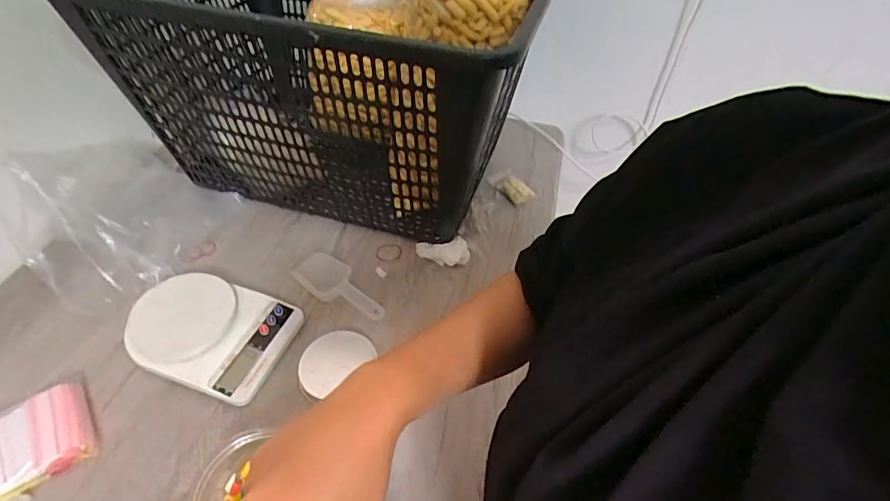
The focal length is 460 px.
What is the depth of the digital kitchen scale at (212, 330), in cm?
53.4
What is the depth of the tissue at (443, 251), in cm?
65.2
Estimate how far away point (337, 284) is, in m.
0.566
